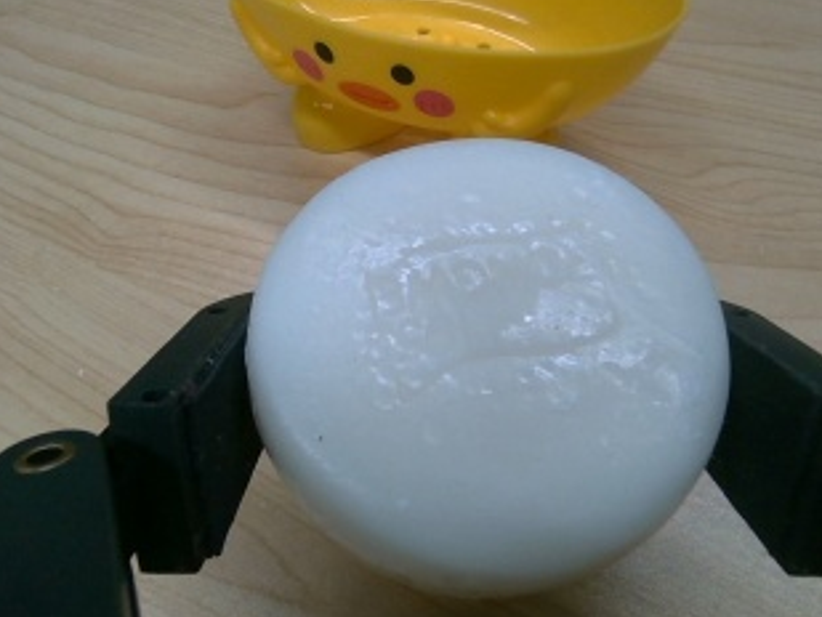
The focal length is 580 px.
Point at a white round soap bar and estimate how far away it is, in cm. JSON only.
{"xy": [488, 344], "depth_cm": 7.1}
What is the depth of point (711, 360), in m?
0.073
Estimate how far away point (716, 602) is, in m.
0.117
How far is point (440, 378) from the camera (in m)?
0.069
